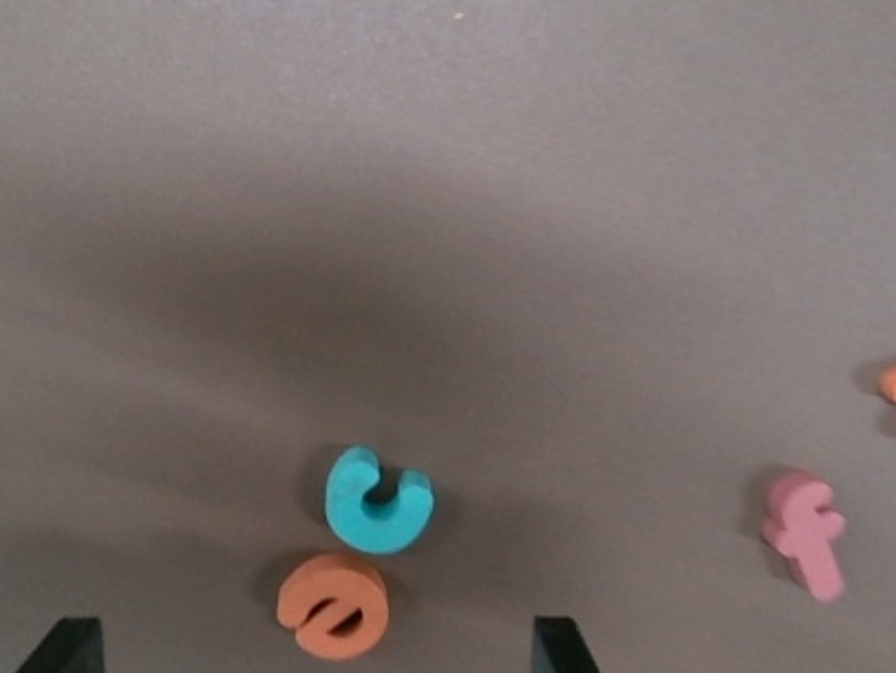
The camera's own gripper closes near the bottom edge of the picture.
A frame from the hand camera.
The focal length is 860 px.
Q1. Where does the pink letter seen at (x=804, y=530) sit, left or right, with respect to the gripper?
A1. right

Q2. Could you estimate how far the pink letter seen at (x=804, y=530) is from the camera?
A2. 205 mm

